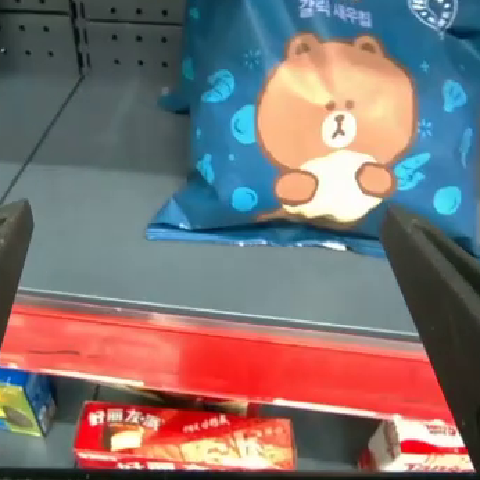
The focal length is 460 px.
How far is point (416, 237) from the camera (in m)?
0.107
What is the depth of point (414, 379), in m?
0.247
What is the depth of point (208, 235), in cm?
29.3
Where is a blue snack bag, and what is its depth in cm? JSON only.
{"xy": [332, 121], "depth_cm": 24.2}
